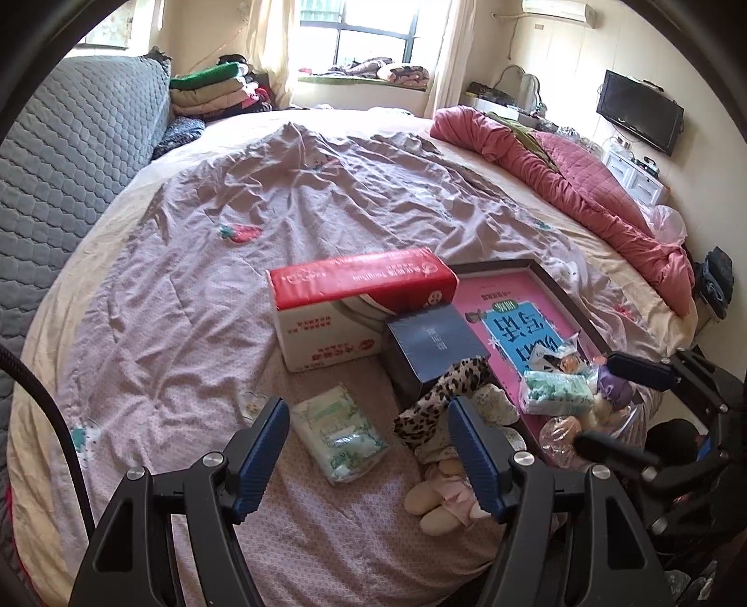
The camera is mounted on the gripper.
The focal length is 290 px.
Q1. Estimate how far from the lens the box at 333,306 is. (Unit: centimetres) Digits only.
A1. 23.8

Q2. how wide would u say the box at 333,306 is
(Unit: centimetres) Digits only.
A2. 10.0

